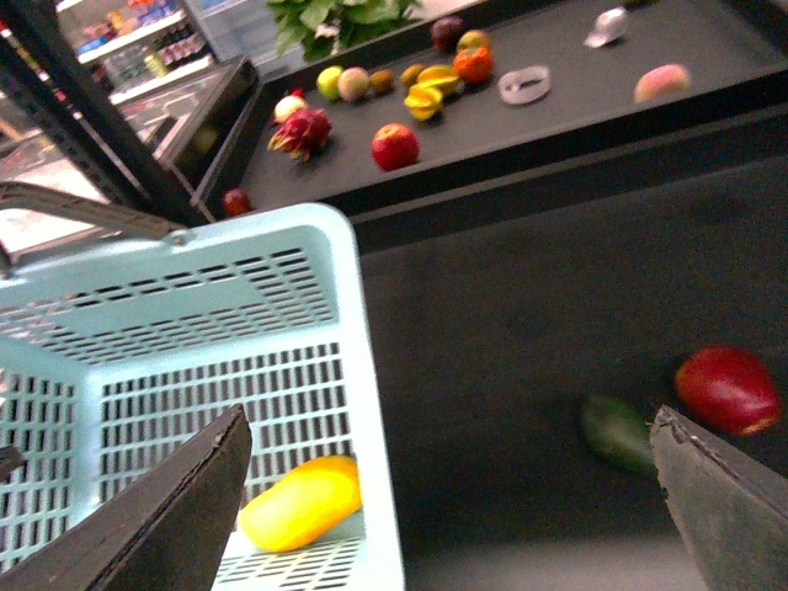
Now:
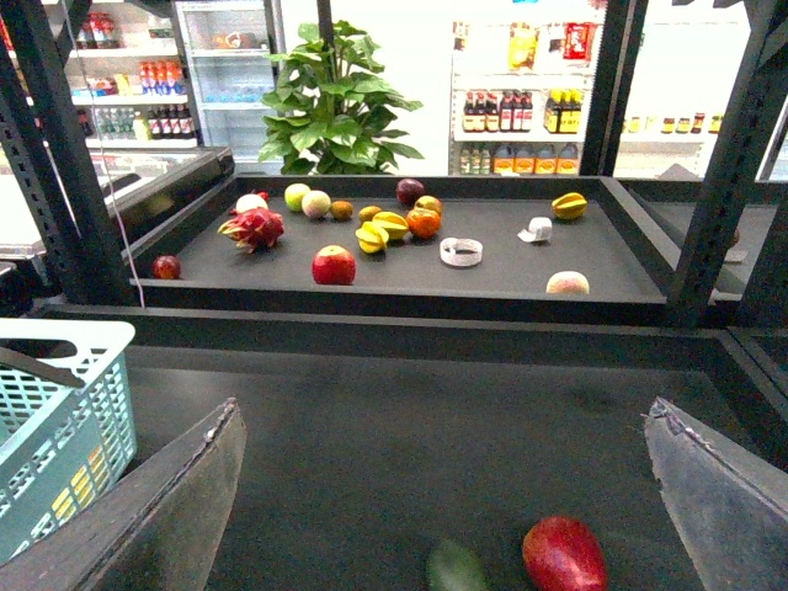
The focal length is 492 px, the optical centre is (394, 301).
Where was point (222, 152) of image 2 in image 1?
[241, 61]
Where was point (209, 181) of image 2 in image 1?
[241, 97]
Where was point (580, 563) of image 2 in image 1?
[746, 389]
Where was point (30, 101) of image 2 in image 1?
[44, 77]
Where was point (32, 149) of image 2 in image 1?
[73, 130]
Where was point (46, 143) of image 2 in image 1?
[77, 115]
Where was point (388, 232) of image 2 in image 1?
[439, 89]
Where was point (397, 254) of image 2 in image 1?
[455, 111]
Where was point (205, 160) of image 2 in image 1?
[228, 77]
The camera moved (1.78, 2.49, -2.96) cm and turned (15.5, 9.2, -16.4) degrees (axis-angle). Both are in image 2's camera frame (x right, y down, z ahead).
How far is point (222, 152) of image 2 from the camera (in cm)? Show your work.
Match in image 1: (241, 61)
Lens distortion: small
Without the rotation = (241, 61) rotated by (-15.5, -9.2, 16.4) degrees = (224, 159)
Parallax in y = 159 - 152 = 7 px, too small to triangulate
Depth: about 155.2 cm
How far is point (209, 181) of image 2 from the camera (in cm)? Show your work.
Match in image 1: (241, 97)
Lens distortion: small
Without the rotation = (241, 97) rotated by (-15.5, -9.2, 16.4) degrees = (212, 189)
Parallax in y = 189 - 181 = 8 px, too small to triangulate
Depth: about 147.2 cm
